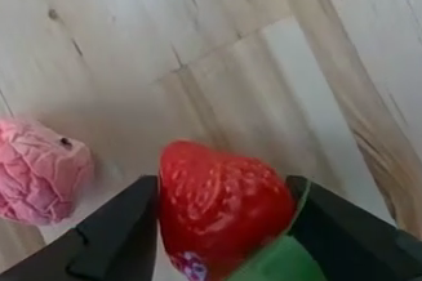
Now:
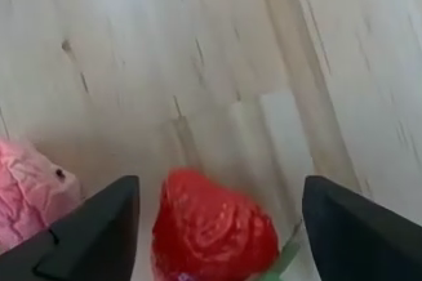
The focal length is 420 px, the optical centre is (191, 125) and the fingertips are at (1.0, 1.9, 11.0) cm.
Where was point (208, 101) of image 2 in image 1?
[207, 44]
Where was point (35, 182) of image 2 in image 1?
[39, 152]
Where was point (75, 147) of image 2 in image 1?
[79, 115]
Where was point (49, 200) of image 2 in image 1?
[57, 168]
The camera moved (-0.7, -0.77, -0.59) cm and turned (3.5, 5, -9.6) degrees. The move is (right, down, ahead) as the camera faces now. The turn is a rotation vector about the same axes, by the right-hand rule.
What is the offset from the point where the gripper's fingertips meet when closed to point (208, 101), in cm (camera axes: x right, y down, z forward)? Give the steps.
Same point in image 1: (207, 44)
Lens distortion: small
With the camera's turn undone = (207, 44) rotated by (-3.5, -5, 9.6) degrees = (182, 71)
Parallax in y = 71 - 101 = -30 px
Pixels from centre = 71 - 125 = -54 px
Depth = (focal length * move down - pixels from centre * move ahead) / parallax = (420 * (-0.77) - (-54) * (-0.59)) / (-30) = (-323.4 - 31.86) / (-30) = -355.26 / (-30) = 11.8 cm
Right of the camera = (x - centre x) * depth / focal length = (208 - 191) * 11.8 / 420 = 0.5 cm
Down from the camera = (y - centre y) * depth / focal length = (101 - 125) * 11.8 / 420 = -0.7 cm
From the fingertips = (right, down, depth) - fingertips = (0.5, -0.7, 11.8) - (1.0, 1.9, 11.0) = (-0.5, -2.6, 0.8) cm
If I closed now, would that point be between the fingertips? no
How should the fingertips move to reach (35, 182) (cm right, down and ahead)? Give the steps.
Same point in image 1: (39, 152)
Lens distortion: small
With the camera's turn undone = (39, 152) rotated by (-3.5, -5, 9.6) degrees = (-9, 149)
Parallax in x = -9 - 35 = -44 px
Pixels from centre = -9 - 191 = -200 px
Depth = (focal length * move right - pixels from centre * move ahead) / parallax = (420 * (-0.7) - (-200) * (-0.59)) / (-44) = (-294 - 118) / (-44) = -412 / (-44) = 9.4 cm
Right of the camera = (x - centre x) * depth / focal length = (35 - 191) * 9.4 / 420 = -3.5 cm
Down from the camera = (y - centre y) * depth / focal length = (182 - 125) * 9.4 / 420 = 1.3 cm
From the fingertips = (right, down, depth) - fingertips = (-3.5, 1.3, 9.4) - (1.0, 1.9, 11.0) = (-4.5, -0.6, -1.6) cm
If I closed now, would that point be between the fingertips? maybe
